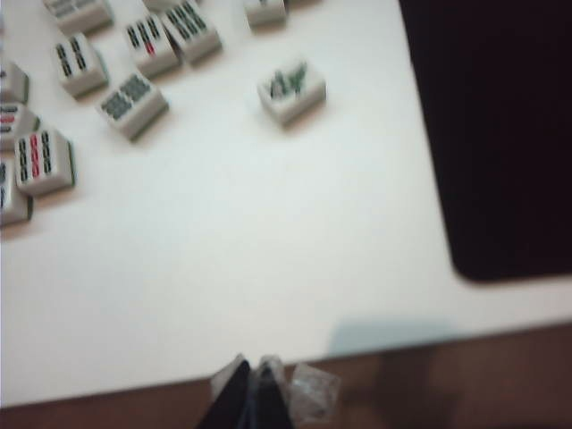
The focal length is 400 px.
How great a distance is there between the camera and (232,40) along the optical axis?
349mm

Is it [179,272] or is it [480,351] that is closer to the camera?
[480,351]

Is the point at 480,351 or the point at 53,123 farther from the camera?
the point at 53,123

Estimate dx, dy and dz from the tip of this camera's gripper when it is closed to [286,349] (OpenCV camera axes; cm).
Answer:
(0.5, 4.7, 16.1)

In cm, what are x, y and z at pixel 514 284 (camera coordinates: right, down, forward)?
(13.8, 4.3, 25.5)

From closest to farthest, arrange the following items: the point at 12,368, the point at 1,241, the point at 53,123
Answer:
1. the point at 12,368
2. the point at 1,241
3. the point at 53,123

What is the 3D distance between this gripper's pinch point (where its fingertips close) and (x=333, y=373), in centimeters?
17.1

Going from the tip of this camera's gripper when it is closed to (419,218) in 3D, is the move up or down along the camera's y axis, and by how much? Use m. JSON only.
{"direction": "up", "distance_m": 0.036}

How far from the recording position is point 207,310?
0.888 ft

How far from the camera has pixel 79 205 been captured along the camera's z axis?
0.311m

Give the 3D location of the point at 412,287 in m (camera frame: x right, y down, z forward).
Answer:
(0.076, 0.046, 0.261)

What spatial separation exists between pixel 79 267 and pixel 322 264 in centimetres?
17.4

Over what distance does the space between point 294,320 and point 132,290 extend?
115mm

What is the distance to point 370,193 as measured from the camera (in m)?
0.287

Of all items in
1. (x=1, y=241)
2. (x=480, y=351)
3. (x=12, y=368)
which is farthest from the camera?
(x=1, y=241)

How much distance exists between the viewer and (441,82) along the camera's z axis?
1.008ft

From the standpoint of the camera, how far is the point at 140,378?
25.9cm

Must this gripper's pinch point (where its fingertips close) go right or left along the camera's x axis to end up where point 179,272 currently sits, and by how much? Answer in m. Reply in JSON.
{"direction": "left", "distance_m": 0.070}

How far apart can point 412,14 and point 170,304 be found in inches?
11.49

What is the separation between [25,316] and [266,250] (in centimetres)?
17.4

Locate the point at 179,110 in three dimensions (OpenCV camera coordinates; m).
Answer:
(-0.093, -0.086, 0.331)

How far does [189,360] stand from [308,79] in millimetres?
212

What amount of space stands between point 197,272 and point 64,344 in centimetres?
9.9

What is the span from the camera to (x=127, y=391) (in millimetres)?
260

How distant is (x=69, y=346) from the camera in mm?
272

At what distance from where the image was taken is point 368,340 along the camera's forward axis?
25.2cm

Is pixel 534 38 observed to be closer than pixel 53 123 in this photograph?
Yes
